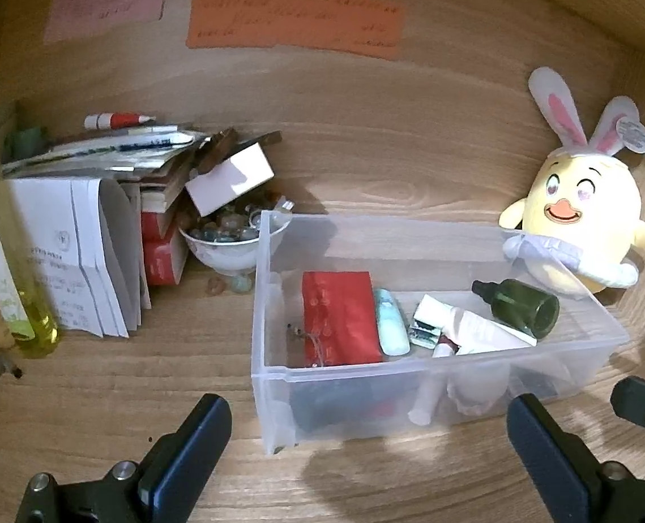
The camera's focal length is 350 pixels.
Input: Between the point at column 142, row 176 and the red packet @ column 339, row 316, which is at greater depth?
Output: The red packet @ column 339, row 316
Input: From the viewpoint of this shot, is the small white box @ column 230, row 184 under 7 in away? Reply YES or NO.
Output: NO
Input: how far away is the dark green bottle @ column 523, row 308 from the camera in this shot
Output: 10.1 in
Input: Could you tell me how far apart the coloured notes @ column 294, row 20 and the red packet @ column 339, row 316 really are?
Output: 11.3 in
